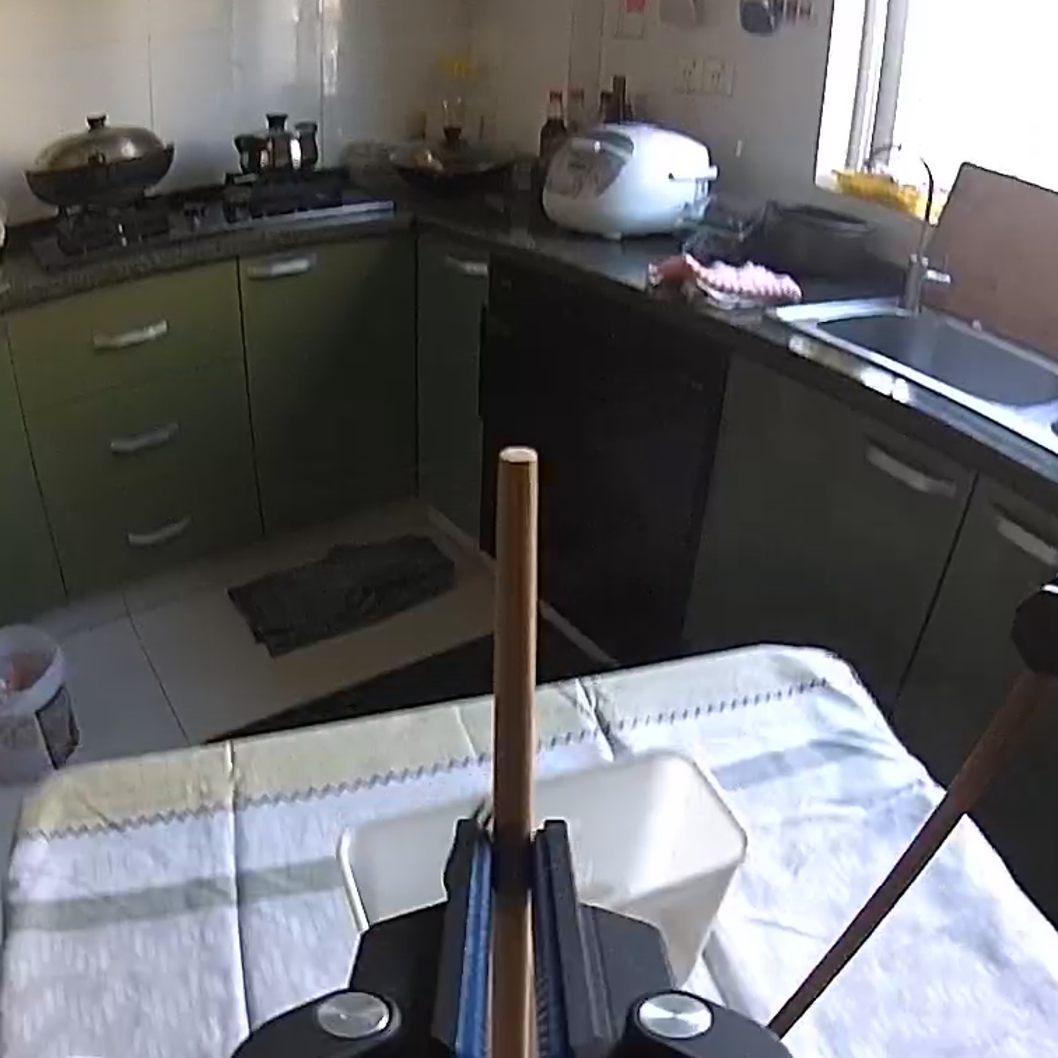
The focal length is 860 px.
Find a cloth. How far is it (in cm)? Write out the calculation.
Location: (361, 584)
Edges: (249, 626), (440, 550)
Size in the image = √((440 - 249)² + (626 - 550)²) = 206 px
Actual size ≈ 47.9 cm
Depth = focal length × actual size / size in the image = 860 × 47.9 / 206 = 200.0 cm
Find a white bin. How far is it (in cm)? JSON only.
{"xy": [4, 678], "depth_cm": 144.1}
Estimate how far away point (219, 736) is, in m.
1.555
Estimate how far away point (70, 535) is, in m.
1.619
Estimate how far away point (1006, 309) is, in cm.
117.1
